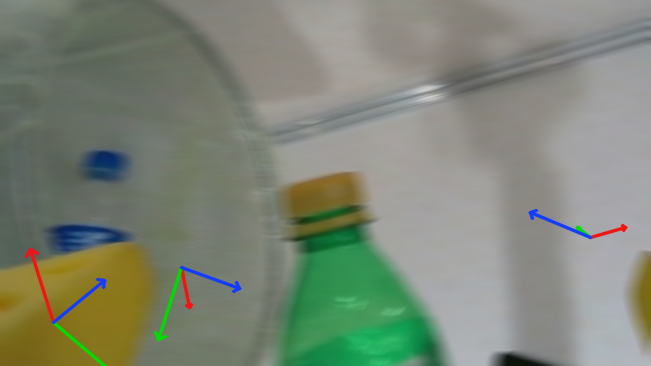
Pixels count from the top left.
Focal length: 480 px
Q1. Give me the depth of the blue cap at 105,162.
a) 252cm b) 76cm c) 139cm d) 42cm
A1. d)

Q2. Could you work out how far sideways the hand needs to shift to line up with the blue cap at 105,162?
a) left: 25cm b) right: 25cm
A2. a)

